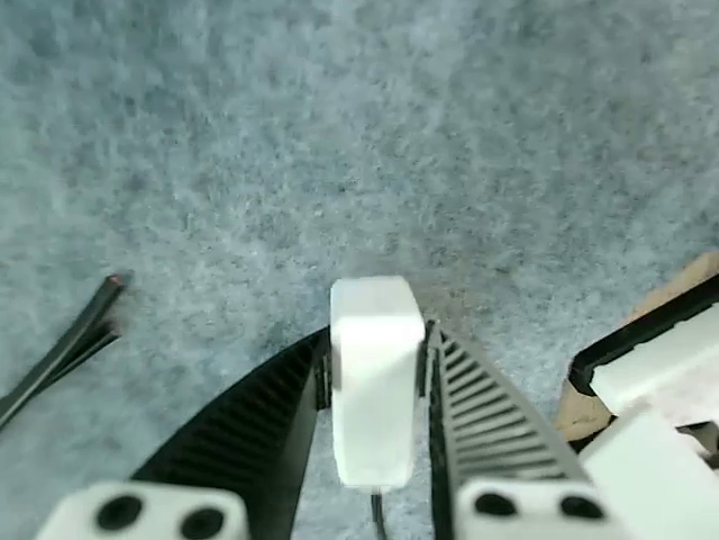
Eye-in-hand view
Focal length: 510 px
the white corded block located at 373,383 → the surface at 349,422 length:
14 mm
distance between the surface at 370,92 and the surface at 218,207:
46 mm
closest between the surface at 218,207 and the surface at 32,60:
The surface at 32,60
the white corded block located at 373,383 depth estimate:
124 mm
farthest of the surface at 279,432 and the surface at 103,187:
The surface at 103,187
